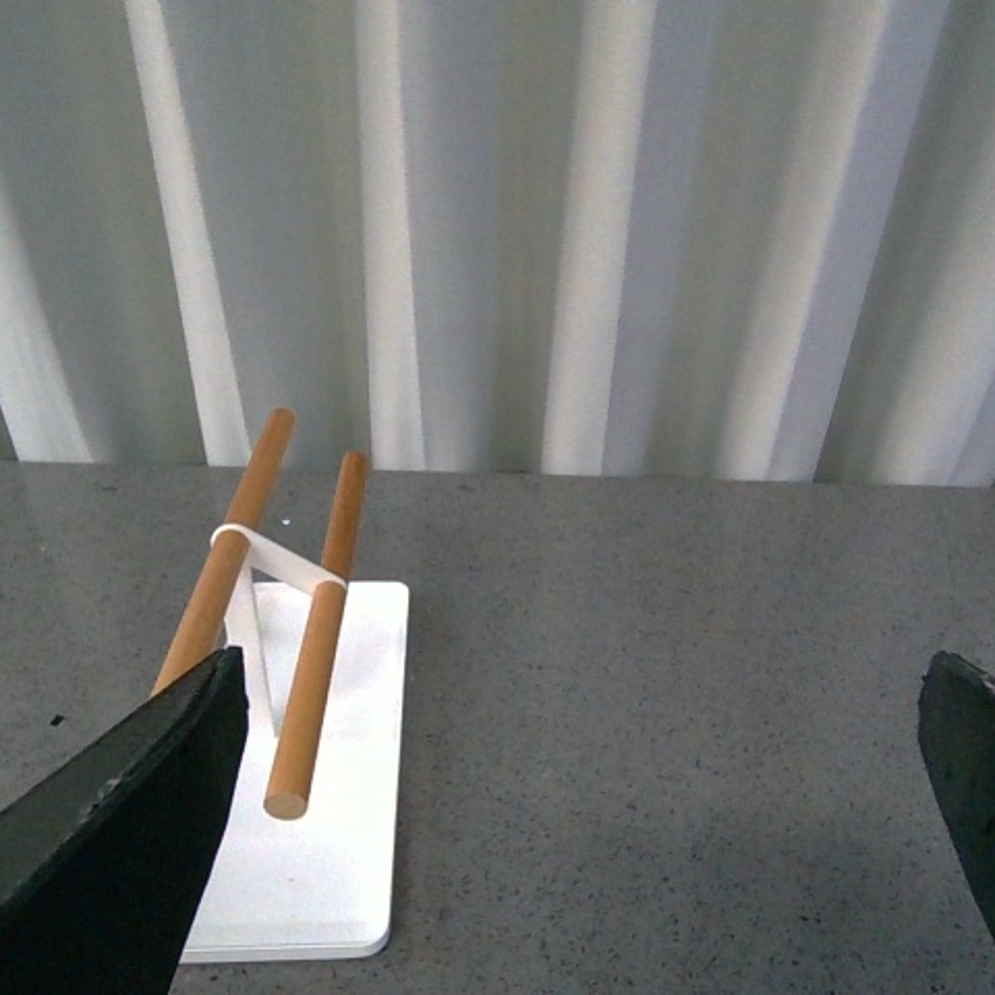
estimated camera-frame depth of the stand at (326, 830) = 15.3 in.
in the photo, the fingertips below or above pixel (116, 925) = Above.
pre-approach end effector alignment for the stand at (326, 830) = 3.6 in to the left, 10.1 in down.
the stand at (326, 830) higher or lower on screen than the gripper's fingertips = Lower.
